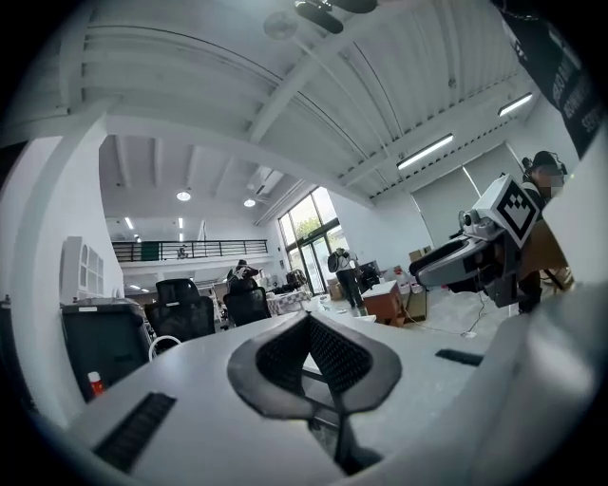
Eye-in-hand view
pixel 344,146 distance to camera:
1.97 metres
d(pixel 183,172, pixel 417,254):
8.91 metres
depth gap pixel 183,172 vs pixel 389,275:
0.97 metres
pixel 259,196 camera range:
6.84 metres
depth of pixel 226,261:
6.08 metres
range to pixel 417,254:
3.40 metres
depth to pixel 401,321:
1.78 metres
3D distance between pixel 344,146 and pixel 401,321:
2.84 metres
